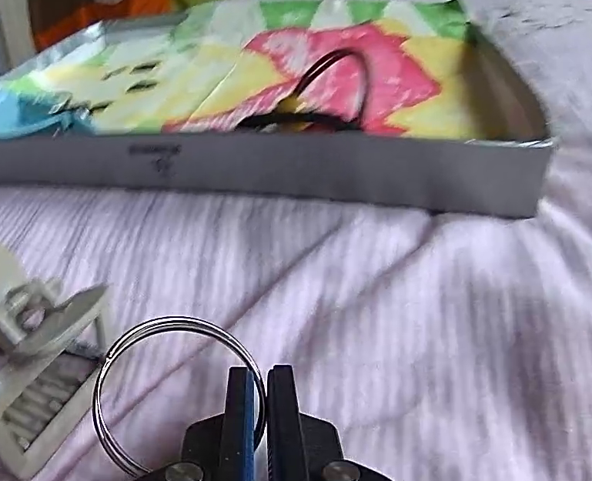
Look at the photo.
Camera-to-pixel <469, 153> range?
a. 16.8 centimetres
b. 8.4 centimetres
a.

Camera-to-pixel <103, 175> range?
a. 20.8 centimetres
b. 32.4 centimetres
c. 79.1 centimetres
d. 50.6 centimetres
a.

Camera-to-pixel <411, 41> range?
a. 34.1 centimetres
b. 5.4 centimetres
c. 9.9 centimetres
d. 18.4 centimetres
a.

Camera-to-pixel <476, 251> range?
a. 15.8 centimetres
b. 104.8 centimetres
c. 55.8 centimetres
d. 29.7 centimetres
a.

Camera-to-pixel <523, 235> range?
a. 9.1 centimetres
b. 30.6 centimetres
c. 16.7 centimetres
c.

